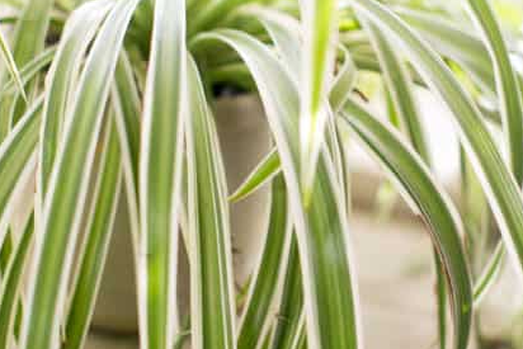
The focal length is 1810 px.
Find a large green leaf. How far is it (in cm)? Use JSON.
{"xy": [55, 278], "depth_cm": 69.5}
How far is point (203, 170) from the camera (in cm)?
76.6
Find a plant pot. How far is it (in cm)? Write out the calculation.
Position in the image: (244, 218)
Opposite edges: (104, 330), (267, 127)
Apparent span = sqrt((267 - 104)**2 + (330 - 127)**2) = 260 px
Real span ~ 13.5 cm
Distance = focal length * real span / apparent span = 1810 * 13.5 / 260 = 94.0 cm
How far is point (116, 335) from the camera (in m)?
0.998
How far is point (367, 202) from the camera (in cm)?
122.8
